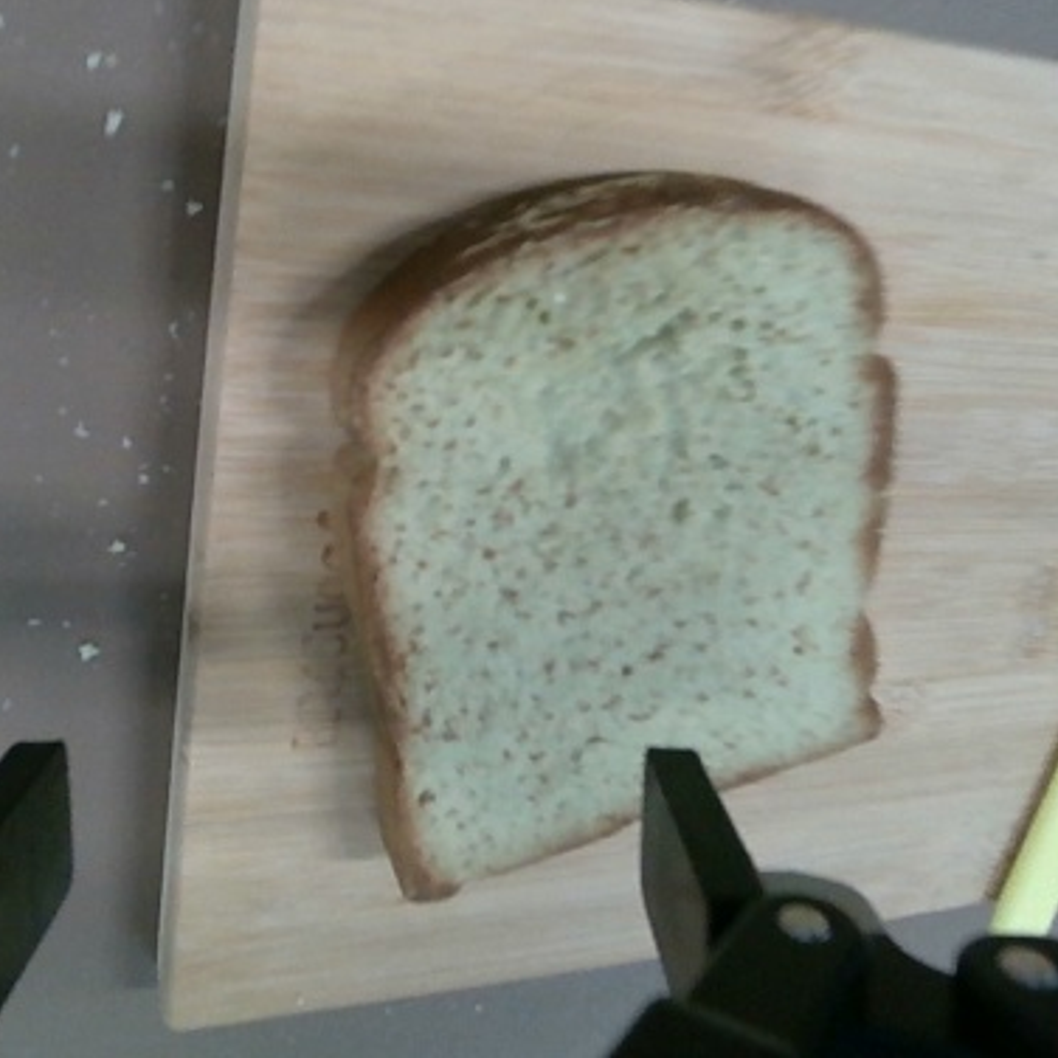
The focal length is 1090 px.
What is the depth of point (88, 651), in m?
0.217
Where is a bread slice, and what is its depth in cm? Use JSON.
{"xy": [614, 395], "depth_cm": 18.9}
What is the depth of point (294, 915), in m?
0.244
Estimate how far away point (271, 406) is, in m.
0.191
